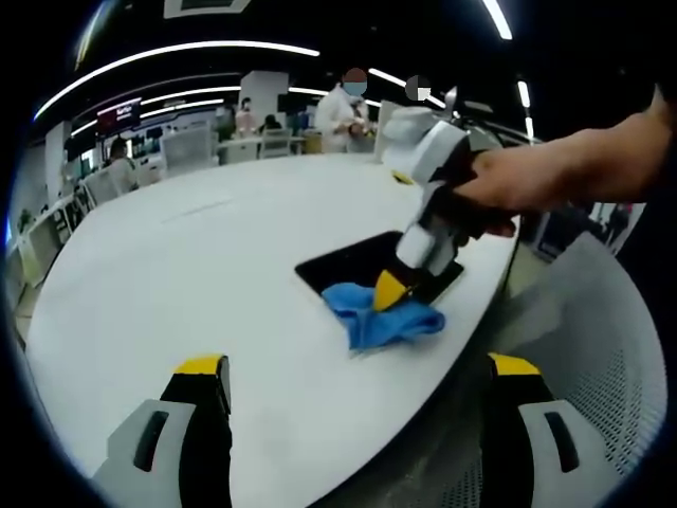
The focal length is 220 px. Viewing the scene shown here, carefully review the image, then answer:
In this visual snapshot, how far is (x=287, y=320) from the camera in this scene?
229 millimetres

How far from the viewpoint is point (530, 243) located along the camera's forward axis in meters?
2.345

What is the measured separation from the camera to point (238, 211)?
465mm

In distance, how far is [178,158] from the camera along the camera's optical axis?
128.9 centimetres

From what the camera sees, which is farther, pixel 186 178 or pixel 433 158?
pixel 186 178

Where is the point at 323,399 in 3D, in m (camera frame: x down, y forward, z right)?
(0.117, 0.160, -0.023)

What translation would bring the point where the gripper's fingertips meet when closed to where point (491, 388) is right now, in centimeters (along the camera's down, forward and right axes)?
(0.5, -5.5, 6.2)

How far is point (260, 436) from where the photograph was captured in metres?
0.122

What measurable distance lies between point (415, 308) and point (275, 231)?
29.5 cm

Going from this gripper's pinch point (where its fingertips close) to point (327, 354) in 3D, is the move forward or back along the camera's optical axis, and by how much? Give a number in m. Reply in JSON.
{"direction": "forward", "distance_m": 0.075}

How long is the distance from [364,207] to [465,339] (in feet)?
1.288

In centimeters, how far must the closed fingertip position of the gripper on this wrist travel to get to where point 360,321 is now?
8.4

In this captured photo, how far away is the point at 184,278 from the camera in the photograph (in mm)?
258

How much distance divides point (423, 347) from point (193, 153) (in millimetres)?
2017

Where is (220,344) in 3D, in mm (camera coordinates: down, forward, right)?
(87, 188, -131)

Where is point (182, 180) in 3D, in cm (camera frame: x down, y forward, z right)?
(-34.4, 74.4, -74.1)

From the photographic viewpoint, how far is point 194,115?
3.660 m

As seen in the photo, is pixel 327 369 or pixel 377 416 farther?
pixel 327 369

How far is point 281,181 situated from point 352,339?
643mm

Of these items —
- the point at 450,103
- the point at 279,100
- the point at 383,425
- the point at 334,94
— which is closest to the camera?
the point at 383,425

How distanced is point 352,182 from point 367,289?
58.4cm

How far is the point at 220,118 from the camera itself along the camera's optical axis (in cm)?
404.6

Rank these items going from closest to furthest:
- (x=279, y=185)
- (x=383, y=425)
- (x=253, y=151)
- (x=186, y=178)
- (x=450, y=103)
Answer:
(x=383, y=425)
(x=279, y=185)
(x=186, y=178)
(x=450, y=103)
(x=253, y=151)

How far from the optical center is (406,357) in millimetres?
203

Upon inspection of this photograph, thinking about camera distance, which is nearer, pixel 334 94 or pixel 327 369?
pixel 327 369

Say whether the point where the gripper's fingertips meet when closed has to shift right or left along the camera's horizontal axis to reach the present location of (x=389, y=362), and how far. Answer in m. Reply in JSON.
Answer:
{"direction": "right", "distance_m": 0.041}

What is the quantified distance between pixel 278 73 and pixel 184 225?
5786mm
